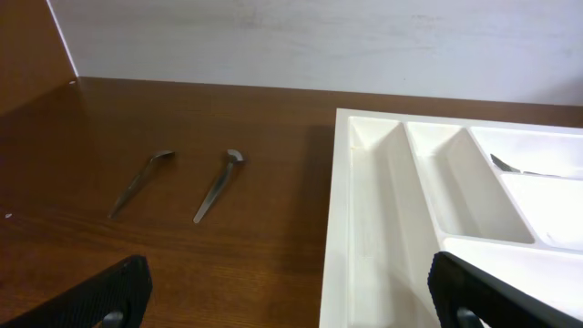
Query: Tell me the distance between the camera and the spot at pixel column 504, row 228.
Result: Roughly 27.6 centimetres
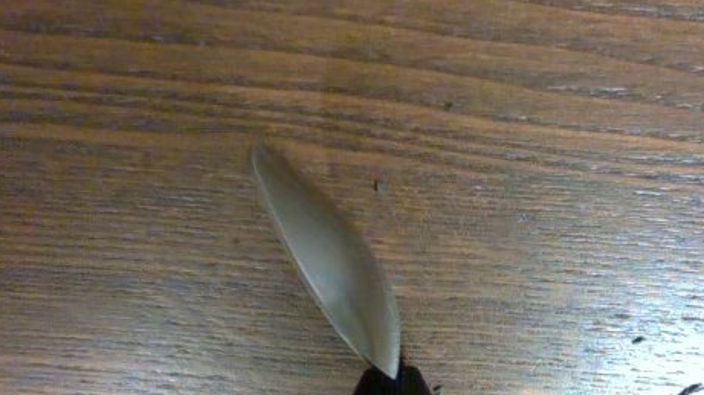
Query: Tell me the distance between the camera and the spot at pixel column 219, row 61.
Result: Roughly 8.5 centimetres
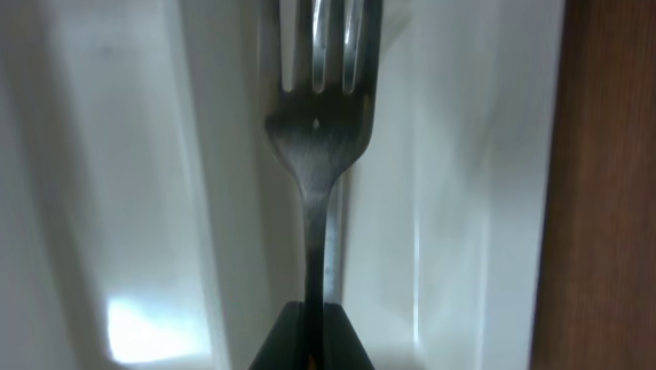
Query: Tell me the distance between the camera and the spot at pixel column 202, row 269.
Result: Roughly 17.8 centimetres
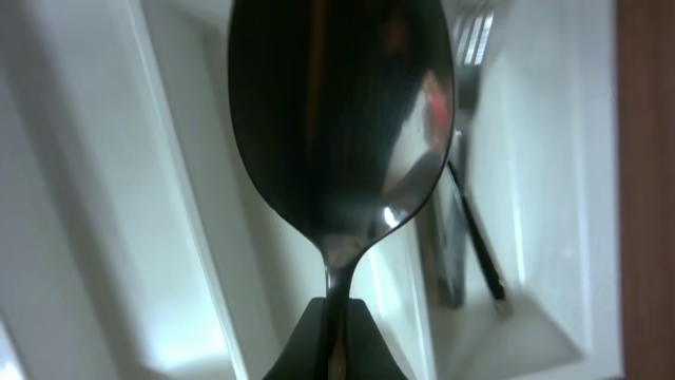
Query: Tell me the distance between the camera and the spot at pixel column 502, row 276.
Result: Roughly 24.3 centimetres
